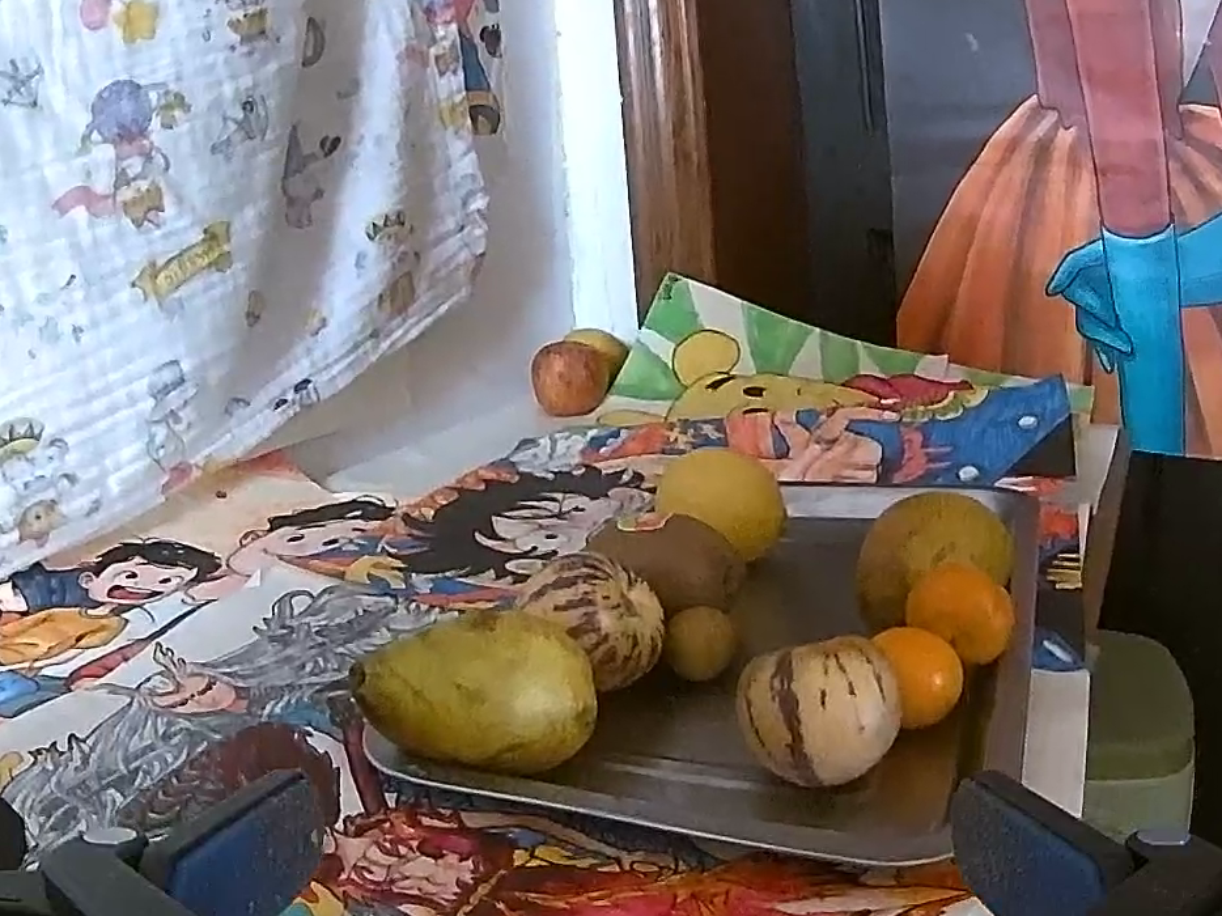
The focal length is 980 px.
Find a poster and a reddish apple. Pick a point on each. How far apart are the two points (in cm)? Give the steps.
Poster: at (1216, 166), depth ≈ 74.9 cm
Reddish apple: at (568, 376), depth ≈ 76.6 cm
Offset across the image ≈ 63.5 cm
Depth offset = 76.6 - 74.9 = 1.7 cm
Straight-line distance = sqrt(offset across the image^2 + depth offset^2) = sqrt(63.5^2 + 1.7^2) = 63.5 cm
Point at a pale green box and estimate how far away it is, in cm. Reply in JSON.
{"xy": [1137, 729], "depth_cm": 73.9}
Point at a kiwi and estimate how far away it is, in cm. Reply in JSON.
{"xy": [673, 559], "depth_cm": 36.6}
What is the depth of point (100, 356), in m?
0.46
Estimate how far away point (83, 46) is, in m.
0.41
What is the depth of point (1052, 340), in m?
0.89
